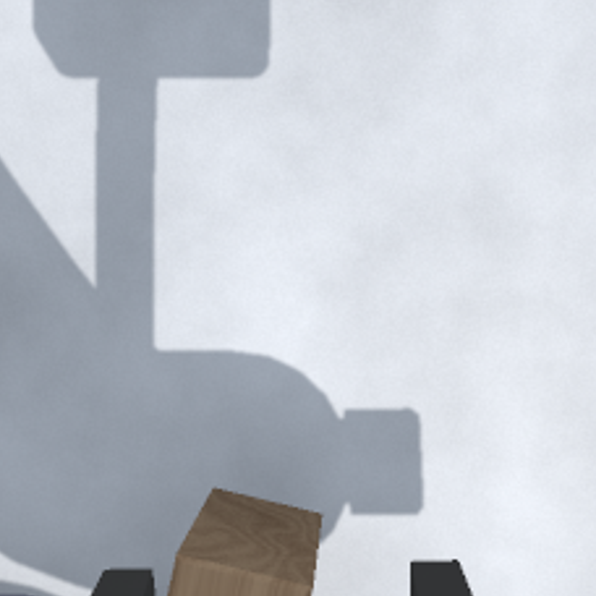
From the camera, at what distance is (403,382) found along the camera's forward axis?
20.8 centimetres

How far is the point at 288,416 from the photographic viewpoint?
0.212 meters

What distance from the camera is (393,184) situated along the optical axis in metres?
0.203

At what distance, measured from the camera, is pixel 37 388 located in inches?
8.55

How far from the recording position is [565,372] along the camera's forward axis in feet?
0.670

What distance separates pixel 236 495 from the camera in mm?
212

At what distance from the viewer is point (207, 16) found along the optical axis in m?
0.203

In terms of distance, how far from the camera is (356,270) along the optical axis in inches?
8.12

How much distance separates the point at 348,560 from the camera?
0.215m

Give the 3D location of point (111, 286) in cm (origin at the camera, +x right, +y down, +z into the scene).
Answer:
(-5.3, -0.3, 21.2)
